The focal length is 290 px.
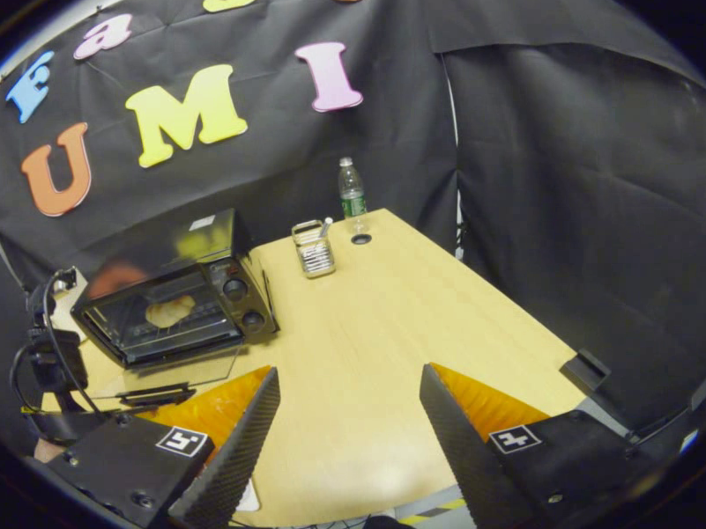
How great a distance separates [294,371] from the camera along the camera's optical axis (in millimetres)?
401

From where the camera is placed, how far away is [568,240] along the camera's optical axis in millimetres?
659

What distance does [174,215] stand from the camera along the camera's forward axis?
0.76m

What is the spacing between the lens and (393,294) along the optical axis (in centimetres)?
53.4

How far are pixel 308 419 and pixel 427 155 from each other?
103.2 centimetres

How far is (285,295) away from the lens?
58.1 cm

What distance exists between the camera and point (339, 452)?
0.27m

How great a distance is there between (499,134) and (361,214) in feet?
1.90

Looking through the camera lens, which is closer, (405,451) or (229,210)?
(405,451)

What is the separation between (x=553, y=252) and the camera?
734 mm

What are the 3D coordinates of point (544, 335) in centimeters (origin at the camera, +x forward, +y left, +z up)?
(36.5, -30.9, -13.1)

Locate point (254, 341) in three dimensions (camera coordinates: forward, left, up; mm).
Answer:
(468, 176, -157)

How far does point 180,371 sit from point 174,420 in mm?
437

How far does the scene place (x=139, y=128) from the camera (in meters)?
0.59

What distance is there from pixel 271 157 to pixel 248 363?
687 millimetres

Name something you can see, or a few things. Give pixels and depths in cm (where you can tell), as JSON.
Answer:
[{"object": "small metal tin", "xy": [313, 248], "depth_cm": 62.9}, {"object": "water bottle", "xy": [352, 190]}, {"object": "table", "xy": [380, 327], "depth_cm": 46.4}, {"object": "bread", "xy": [169, 311], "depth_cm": 42.5}]

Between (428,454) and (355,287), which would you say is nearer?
(428,454)

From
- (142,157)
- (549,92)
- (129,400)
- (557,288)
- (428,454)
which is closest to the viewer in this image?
(428,454)
